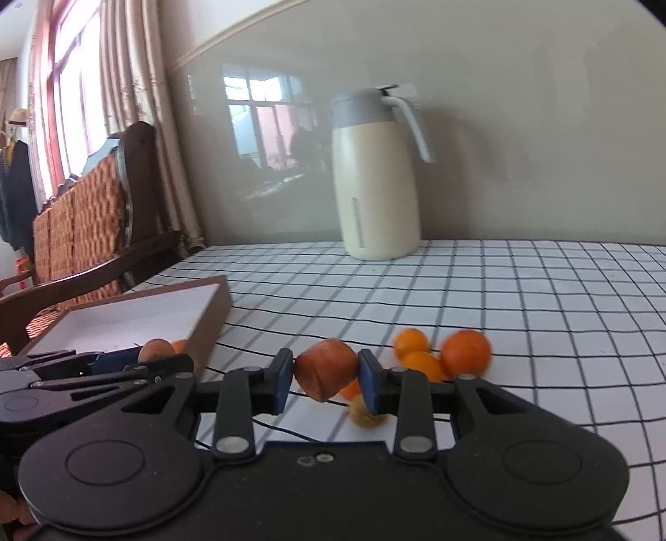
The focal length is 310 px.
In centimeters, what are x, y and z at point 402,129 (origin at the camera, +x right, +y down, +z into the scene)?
(11.8, -23.9, 48.3)

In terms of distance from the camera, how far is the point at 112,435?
48 mm

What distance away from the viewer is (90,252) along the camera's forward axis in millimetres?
776

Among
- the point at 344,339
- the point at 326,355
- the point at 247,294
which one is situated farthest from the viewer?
the point at 247,294

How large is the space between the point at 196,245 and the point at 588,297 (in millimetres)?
889

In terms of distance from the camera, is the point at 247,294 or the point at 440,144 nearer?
the point at 247,294

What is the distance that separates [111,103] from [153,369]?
1.02 metres

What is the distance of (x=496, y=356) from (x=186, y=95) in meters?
0.91

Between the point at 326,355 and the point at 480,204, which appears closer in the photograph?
the point at 326,355

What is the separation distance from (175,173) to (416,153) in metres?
0.63

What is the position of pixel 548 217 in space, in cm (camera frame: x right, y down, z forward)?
(38.9, -9.9, 46.1)

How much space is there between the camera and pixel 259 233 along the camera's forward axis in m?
0.76

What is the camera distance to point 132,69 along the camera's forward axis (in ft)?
2.13

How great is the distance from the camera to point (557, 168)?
423 mm

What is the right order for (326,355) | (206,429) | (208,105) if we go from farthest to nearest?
(208,105), (206,429), (326,355)

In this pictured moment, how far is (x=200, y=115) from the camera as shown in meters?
0.70

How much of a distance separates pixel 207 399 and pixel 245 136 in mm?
708

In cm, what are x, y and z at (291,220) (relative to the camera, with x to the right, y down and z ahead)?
(-9.4, -11.4, 70.4)

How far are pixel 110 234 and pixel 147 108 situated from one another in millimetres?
374

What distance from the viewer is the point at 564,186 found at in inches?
16.75

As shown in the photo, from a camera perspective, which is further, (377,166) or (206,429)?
(377,166)

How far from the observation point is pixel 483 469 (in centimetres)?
4.5

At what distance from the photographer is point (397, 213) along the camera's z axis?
1.532 ft
